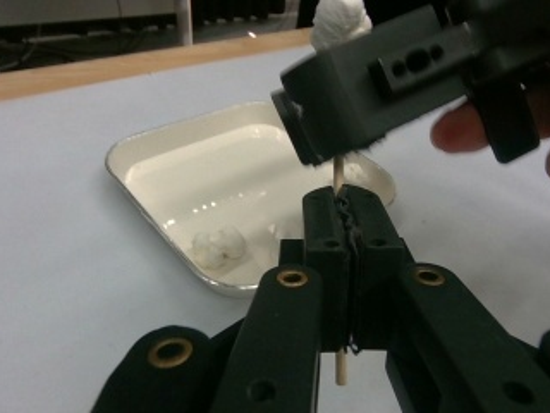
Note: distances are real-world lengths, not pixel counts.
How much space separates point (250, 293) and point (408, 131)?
23.7cm

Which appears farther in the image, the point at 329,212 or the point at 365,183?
the point at 365,183

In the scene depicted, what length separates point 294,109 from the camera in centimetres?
8.9

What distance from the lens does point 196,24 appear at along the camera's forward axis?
2197mm

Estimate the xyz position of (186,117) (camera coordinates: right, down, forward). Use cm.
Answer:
(-7.4, -7.5, 31.9)

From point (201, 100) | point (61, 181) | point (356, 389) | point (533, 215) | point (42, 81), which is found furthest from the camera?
point (42, 81)

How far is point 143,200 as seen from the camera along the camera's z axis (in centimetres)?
23.9

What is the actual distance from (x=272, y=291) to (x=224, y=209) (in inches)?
6.91

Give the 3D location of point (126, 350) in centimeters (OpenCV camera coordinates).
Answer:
(-6.6, 6.4, 17.0)

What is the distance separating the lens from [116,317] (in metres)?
0.182

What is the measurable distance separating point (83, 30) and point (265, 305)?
2.190 meters

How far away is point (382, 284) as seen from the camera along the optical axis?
0.246 feet

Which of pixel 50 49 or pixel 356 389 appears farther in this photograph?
pixel 50 49

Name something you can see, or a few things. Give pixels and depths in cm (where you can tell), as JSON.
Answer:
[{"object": "white tray", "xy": [145, 143], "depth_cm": 26.5}, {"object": "thin wooden skewer", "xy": [337, 172]}]

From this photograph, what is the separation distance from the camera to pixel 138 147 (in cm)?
26.2

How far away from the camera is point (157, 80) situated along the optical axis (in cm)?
36.4

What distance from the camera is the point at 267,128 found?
1.030 feet

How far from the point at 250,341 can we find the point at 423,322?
28mm
